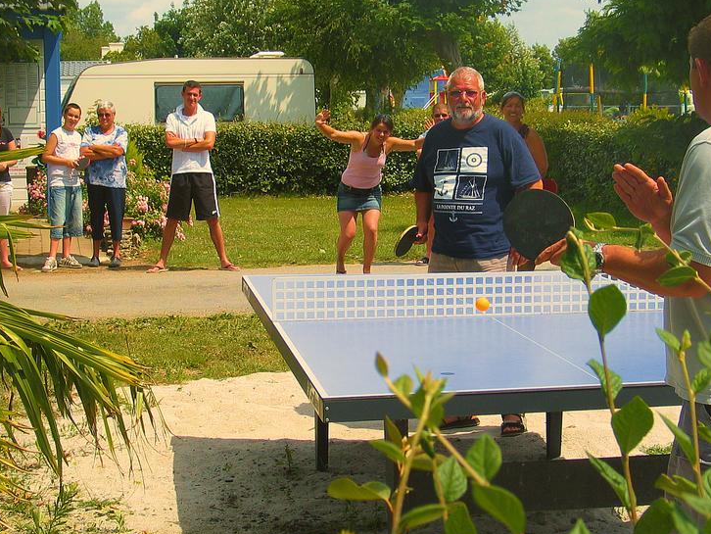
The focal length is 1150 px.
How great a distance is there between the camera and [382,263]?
44.2 ft

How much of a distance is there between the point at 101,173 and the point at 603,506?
9.55m

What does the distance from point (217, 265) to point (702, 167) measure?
10.5 m

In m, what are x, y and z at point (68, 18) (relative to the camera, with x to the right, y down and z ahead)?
(-4.27, -3.70, 17.09)

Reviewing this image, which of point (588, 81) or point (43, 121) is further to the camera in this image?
point (588, 81)

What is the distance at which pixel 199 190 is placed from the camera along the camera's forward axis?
12.2 meters

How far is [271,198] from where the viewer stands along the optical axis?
2471 cm

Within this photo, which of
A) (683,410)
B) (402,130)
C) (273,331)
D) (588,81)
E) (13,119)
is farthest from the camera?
(588,81)

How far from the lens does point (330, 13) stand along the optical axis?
44.1 meters

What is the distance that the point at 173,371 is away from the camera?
25.4 ft

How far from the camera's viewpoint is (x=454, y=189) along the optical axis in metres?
6.53

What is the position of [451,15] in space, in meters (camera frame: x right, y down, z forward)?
(3.48, -9.07, 41.35)

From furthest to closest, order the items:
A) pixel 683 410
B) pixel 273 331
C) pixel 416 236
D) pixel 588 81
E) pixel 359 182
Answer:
pixel 588 81
pixel 359 182
pixel 416 236
pixel 273 331
pixel 683 410

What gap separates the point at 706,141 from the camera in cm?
299

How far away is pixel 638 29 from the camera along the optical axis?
671 inches

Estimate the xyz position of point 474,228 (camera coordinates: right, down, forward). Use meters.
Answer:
(0.67, -0.22, 6.51)

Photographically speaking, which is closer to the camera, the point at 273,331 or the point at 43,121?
the point at 273,331

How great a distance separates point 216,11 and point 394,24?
2286 cm

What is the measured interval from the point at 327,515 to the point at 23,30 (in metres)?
14.1

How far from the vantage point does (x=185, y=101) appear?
12.3 meters

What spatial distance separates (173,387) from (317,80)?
40578 mm

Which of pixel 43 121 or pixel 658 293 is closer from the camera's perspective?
pixel 658 293

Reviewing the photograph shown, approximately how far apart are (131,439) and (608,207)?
15547 millimetres
